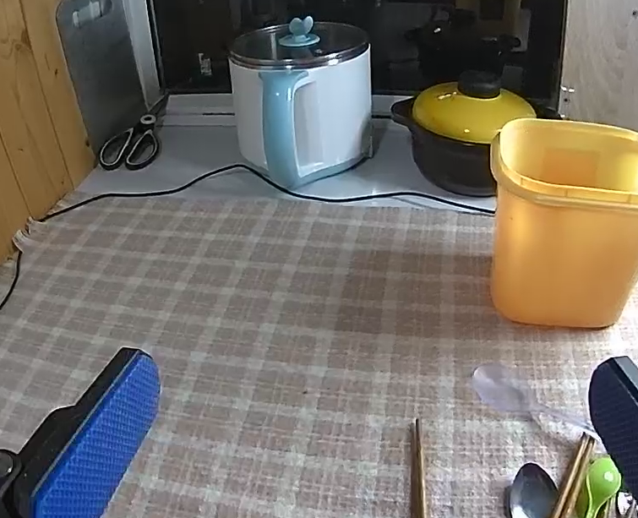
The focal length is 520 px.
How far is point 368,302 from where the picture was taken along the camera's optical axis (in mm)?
440

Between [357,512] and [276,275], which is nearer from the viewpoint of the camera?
[357,512]

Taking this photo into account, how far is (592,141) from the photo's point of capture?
0.381 m

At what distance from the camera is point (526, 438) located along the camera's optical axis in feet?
1.061

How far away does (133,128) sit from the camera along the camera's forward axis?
2.392 ft

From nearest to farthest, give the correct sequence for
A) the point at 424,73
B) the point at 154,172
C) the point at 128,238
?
the point at 128,238
the point at 154,172
the point at 424,73

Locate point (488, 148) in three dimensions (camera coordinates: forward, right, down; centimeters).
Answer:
(49.6, 16.9, -11.0)

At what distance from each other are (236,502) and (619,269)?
31.3 centimetres

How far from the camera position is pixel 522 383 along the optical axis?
0.360m

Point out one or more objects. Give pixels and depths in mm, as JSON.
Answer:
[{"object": "checked cloth", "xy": [283, 318], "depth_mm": 432}]

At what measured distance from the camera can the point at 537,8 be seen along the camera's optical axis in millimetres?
605

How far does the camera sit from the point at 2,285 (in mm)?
482

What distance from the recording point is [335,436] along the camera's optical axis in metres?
0.343

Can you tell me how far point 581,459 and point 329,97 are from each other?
0.423 meters

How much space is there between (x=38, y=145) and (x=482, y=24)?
602 millimetres

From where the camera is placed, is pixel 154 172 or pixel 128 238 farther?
pixel 154 172

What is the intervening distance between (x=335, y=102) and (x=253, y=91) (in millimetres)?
91

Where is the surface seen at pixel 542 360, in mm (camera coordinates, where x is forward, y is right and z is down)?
(374, 172, 82)
